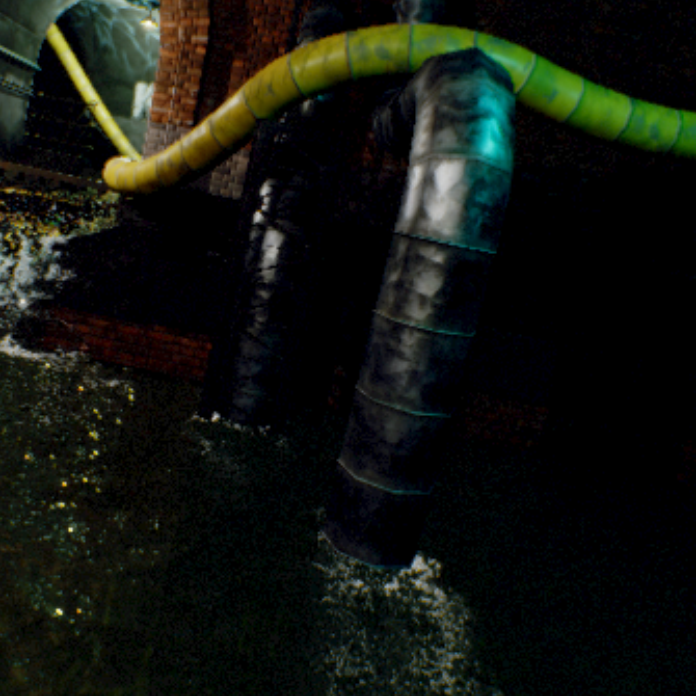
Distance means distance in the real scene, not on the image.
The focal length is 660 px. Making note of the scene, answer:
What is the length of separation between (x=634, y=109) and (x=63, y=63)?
1525 centimetres

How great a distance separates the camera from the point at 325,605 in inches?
171

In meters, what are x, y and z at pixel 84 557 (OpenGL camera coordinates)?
(-2.99, -2.34, -7.32)

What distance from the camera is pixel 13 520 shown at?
23.5 feet

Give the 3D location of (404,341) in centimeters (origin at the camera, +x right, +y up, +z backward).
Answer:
(31, 5, -396)

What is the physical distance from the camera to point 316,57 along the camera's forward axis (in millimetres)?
5390

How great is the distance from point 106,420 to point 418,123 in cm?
473

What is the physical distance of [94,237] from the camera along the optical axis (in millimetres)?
6456

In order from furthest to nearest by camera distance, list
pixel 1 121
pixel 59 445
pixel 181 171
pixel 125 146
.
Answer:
pixel 125 146 > pixel 1 121 > pixel 59 445 > pixel 181 171

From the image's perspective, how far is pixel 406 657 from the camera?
7864 mm

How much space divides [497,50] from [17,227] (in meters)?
6.03

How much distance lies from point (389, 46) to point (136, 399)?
169 inches

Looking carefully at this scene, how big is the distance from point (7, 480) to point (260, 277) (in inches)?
153

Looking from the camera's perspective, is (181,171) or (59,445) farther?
(59,445)

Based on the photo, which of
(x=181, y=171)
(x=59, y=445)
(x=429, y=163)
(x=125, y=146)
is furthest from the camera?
(x=125, y=146)

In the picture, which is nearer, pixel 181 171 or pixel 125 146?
pixel 181 171

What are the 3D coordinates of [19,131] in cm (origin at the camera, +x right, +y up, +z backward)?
(-696, 460, -1306)

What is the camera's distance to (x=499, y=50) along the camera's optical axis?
5.35 m

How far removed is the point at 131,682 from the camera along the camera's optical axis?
7.22 metres

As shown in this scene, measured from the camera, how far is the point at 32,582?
289 inches

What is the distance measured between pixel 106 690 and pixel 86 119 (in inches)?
608

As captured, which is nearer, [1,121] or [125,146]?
[1,121]

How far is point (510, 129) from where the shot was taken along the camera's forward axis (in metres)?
3.92
